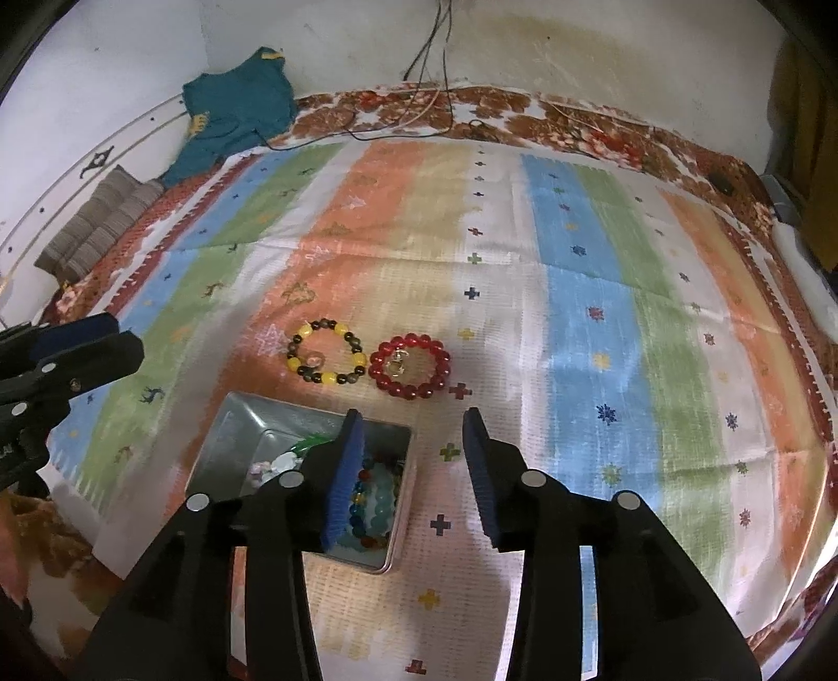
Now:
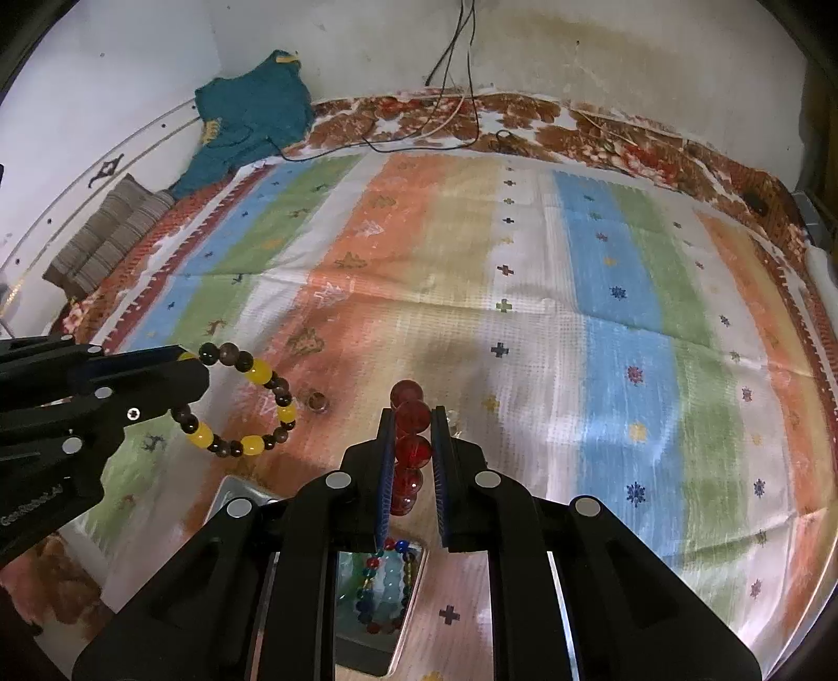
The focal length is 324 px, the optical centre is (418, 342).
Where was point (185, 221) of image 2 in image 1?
[176, 206]
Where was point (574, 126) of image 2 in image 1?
[543, 115]
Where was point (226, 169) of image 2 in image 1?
[214, 159]
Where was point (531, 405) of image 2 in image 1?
[502, 335]
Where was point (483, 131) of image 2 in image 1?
[457, 121]
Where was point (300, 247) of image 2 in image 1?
[291, 220]
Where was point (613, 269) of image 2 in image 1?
[574, 232]
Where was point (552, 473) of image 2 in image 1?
[525, 391]
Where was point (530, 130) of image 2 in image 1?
[501, 119]
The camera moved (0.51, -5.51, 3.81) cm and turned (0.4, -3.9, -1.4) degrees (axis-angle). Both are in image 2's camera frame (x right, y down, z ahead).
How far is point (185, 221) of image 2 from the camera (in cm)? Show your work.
Same point in image 1: (176, 206)
Lens distortion: too large to triangulate
Estimated depth ≈ 53.9 cm
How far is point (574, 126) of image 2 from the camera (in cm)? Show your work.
Same point in image 1: (543, 115)
Lens distortion: too large to triangulate
Estimated depth ≈ 60.0 cm
